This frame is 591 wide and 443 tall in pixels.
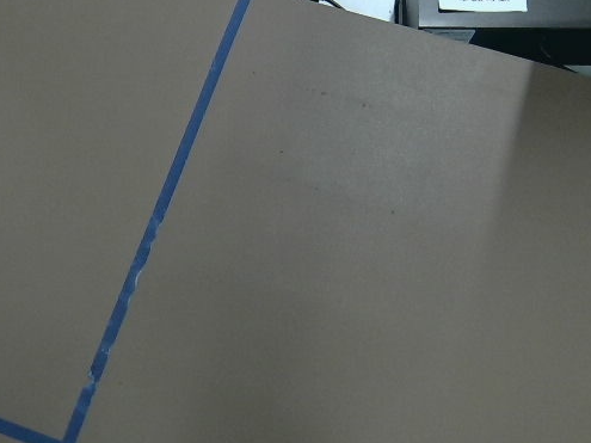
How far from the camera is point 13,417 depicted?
39.8 cm

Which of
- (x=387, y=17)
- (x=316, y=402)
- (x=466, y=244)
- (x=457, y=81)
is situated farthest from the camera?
(x=387, y=17)

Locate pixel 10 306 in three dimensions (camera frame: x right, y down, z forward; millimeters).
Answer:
(-220, 65, 417)

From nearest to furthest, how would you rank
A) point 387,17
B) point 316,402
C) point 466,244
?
1. point 316,402
2. point 466,244
3. point 387,17

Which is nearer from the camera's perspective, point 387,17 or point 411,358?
point 411,358

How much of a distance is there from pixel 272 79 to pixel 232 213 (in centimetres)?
11.9

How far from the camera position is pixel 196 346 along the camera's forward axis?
411 mm

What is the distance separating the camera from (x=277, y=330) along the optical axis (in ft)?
1.360

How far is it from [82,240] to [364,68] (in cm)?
26.8

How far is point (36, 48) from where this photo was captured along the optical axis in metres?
0.465

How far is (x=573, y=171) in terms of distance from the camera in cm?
44.4

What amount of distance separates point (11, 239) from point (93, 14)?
20.4cm

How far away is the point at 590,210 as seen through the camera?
43.7 cm

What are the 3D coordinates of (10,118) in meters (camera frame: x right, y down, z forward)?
(-0.237, -0.086, 0.451)

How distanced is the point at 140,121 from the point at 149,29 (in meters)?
0.084

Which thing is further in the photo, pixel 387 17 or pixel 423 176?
pixel 387 17

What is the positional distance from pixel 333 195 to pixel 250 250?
0.079 m

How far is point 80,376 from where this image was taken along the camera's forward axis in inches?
15.96

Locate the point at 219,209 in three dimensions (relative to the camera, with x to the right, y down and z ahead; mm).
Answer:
(-61, -9, 435)

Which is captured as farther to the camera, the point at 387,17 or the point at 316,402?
the point at 387,17

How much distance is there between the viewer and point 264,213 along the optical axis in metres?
0.434

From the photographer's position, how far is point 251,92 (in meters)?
0.457

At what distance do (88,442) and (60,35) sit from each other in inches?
13.11
